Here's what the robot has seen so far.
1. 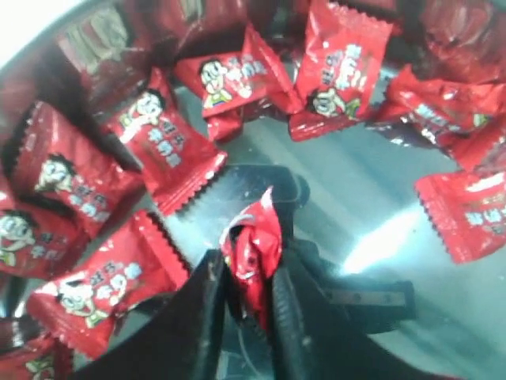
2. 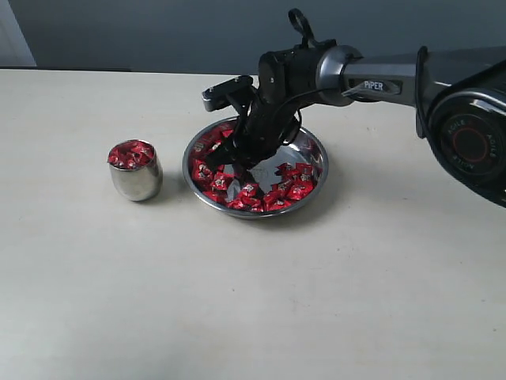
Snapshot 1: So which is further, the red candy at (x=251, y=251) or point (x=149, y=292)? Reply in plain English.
Point (x=149, y=292) is further away.
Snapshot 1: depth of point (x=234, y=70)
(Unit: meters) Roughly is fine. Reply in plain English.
It's about 0.11 metres away.
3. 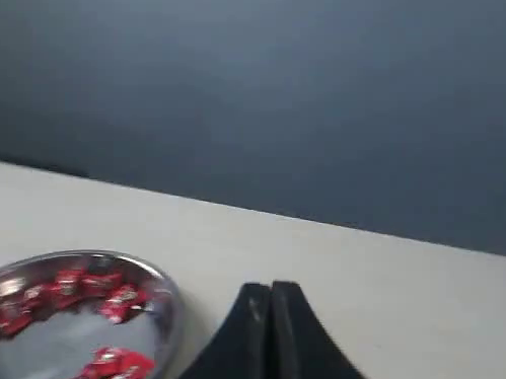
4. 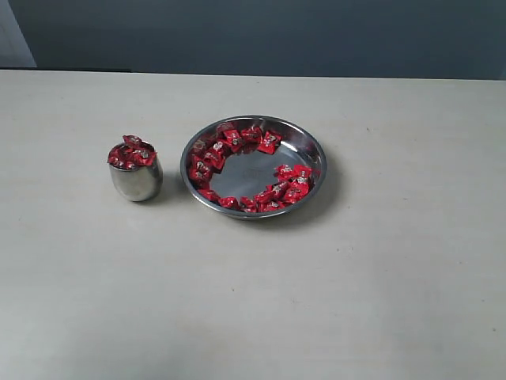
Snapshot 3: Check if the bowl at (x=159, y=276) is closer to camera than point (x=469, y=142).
Yes.
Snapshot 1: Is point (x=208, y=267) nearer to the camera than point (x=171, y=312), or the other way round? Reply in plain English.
It's point (x=171, y=312).
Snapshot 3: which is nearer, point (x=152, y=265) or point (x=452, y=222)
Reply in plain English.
Point (x=152, y=265) is nearer the lens.
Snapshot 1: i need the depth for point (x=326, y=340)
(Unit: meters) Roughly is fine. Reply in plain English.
It's 0.07 metres away.
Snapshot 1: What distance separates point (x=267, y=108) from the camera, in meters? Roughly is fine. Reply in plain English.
0.12 metres, roughly.
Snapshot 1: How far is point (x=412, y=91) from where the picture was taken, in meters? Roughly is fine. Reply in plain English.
Estimated at 0.11 metres.
